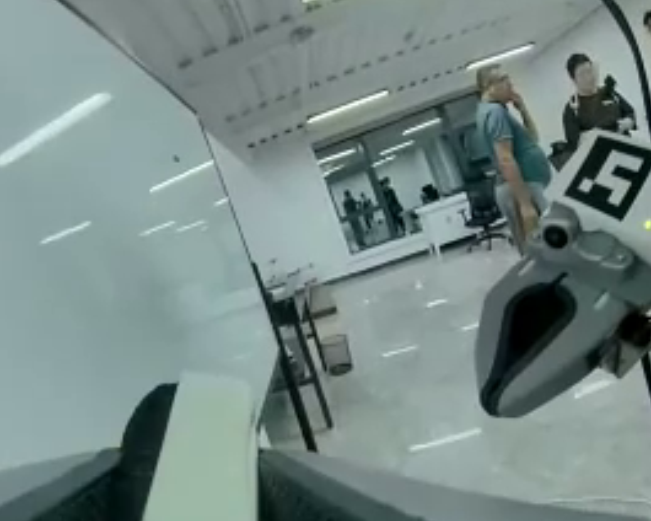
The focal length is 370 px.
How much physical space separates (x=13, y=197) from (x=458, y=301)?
4034mm

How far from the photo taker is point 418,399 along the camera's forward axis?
7.678 feet

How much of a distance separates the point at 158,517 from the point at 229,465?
0.073ft

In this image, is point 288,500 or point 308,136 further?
point 308,136

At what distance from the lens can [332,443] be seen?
2.06 m

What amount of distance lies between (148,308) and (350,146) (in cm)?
470.4

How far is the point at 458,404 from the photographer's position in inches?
86.10

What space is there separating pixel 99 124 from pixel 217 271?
17.76 inches

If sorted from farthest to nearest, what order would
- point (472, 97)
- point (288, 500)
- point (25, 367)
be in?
point (472, 97) → point (25, 367) → point (288, 500)

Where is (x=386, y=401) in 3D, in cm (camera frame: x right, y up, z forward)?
(42.3, -89.3, 239.5)

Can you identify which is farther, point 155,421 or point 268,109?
point 268,109

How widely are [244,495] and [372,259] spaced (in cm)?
499.3

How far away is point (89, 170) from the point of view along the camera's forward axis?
16.13 inches

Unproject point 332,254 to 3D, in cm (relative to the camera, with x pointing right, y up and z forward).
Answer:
(9.8, 7.9, 494.2)

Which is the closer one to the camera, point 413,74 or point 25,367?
point 25,367

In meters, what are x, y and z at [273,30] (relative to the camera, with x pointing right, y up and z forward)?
(-0.329, 1.975, 2.952)

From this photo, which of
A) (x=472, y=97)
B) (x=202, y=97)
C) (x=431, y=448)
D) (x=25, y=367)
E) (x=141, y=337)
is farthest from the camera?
(x=472, y=97)

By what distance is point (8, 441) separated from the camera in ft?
0.58

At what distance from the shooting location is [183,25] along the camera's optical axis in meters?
2.34

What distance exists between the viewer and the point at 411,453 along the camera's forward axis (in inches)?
72.28

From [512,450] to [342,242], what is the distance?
11.514 feet

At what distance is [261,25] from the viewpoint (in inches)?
111.75

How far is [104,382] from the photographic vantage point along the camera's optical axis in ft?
1.02
